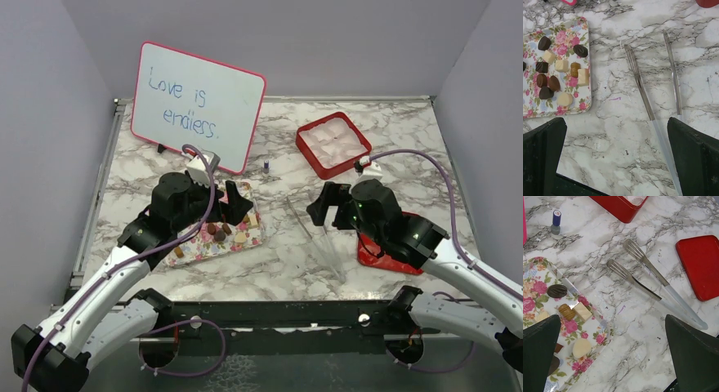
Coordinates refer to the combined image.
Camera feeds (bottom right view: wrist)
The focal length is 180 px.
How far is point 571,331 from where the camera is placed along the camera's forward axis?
0.326 meters

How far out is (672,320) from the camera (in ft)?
0.428

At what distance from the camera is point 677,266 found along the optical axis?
1.586 ft

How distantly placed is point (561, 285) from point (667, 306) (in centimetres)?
25.0

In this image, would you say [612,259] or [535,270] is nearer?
[535,270]

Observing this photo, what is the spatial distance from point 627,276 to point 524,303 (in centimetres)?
21.8

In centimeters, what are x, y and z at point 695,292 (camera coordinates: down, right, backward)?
(-0.3, 20.0, -47.5)

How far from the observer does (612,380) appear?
0.332 metres

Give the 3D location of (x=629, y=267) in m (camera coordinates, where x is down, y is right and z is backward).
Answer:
(-0.062, 0.020, -0.421)

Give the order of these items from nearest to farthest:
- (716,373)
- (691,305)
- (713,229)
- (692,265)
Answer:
(716,373), (691,305), (692,265), (713,229)

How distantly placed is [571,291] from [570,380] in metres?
0.161

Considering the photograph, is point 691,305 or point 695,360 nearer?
point 695,360

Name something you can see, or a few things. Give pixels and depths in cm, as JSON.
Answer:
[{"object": "tray", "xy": [524, 287], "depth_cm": 31.7}]

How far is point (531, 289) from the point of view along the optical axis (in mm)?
321

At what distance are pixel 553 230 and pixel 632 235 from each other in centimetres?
19.3

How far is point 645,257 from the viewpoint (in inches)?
17.59

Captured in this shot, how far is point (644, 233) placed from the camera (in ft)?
1.545

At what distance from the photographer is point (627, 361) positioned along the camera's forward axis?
35.4 centimetres
